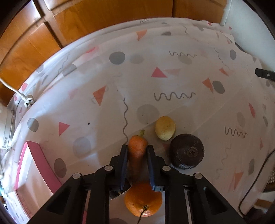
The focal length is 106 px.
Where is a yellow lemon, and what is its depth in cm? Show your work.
Location: (165, 128)
Edges: (162, 140), (168, 116)
Apparent size = sqrt((168 - 162)**2 + (140 - 116)**2) = 25 px
Real size ~ 2.9 cm
Distance = focal length * real size / apparent size = 106 * 2.9 / 25 = 12.3 cm
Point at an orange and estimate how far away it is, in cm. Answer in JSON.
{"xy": [143, 200], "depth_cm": 7.7}
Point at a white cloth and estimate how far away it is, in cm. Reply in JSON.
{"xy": [172, 77], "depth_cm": 16.2}
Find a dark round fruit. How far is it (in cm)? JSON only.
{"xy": [187, 151], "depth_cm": 10.2}
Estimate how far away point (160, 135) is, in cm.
11.7
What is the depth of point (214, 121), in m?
0.130
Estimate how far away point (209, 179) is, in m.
0.102
